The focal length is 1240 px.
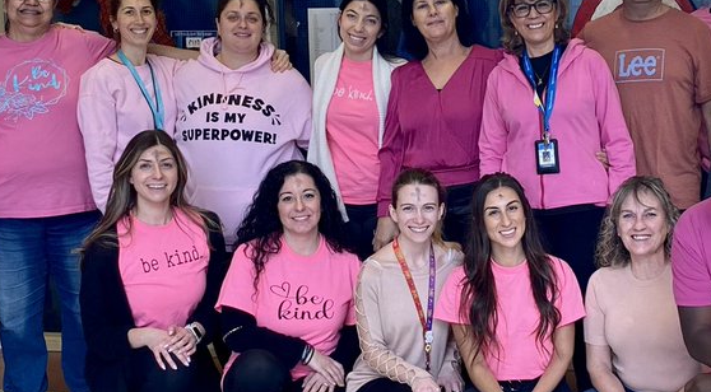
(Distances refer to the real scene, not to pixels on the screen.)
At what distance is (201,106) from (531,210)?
1292mm

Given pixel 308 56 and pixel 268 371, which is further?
pixel 308 56

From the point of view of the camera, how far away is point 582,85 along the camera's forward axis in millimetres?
3736

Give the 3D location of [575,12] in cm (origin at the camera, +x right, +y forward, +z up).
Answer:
(86, 483, 72)

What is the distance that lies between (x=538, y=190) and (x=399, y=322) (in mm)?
606

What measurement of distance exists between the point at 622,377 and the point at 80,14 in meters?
3.06

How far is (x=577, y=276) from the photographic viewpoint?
12.4ft

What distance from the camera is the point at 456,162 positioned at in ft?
12.8

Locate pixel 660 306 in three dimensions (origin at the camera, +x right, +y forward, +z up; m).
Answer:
(0.85, 3.39, -0.31)

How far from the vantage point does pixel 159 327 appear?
12.7 feet

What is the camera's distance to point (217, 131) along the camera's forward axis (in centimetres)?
424

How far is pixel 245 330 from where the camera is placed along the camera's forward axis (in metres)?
3.77

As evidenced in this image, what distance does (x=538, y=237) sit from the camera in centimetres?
351

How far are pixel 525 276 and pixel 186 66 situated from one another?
154cm

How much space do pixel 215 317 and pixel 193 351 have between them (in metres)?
0.19

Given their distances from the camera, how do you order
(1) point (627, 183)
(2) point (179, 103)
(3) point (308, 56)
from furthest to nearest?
(3) point (308, 56)
(2) point (179, 103)
(1) point (627, 183)

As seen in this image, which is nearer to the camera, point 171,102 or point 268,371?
point 268,371

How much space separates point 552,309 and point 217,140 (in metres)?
1.38

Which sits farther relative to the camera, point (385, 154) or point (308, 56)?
point (308, 56)

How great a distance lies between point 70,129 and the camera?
14.4ft

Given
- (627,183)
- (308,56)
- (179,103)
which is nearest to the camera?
(627,183)

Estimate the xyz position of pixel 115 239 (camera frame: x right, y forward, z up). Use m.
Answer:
(-0.74, 3.88, -0.14)

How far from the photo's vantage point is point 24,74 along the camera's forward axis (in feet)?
14.3
